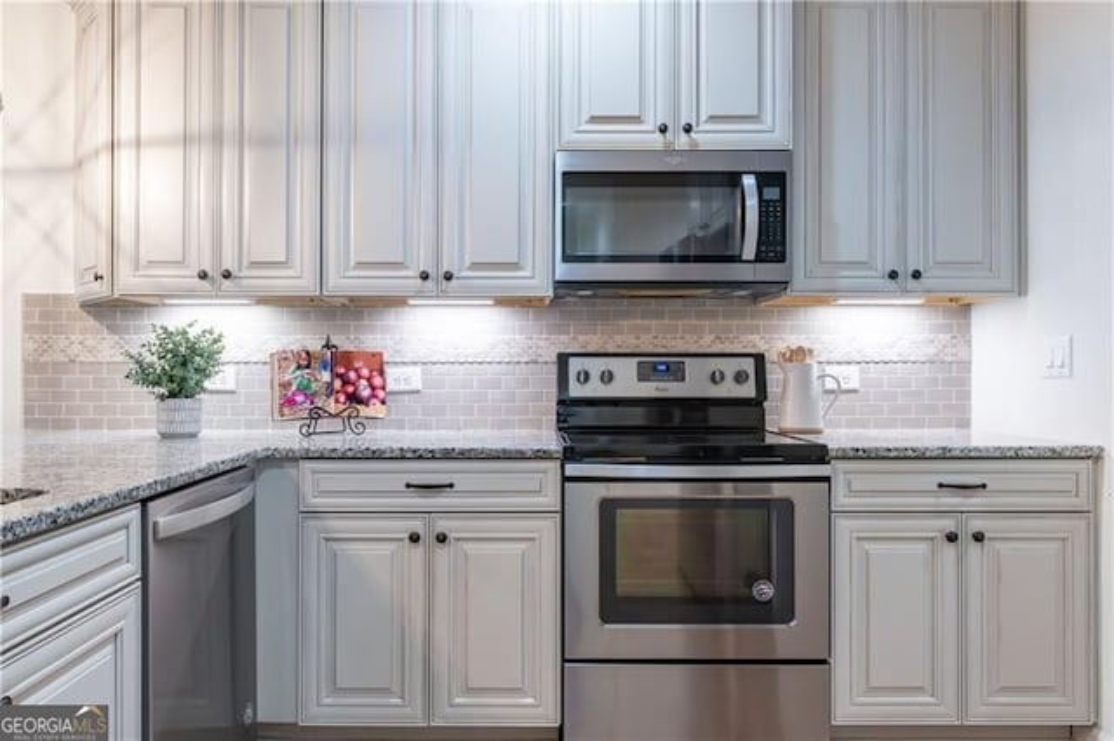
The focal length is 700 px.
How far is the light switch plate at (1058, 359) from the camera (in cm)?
212.1
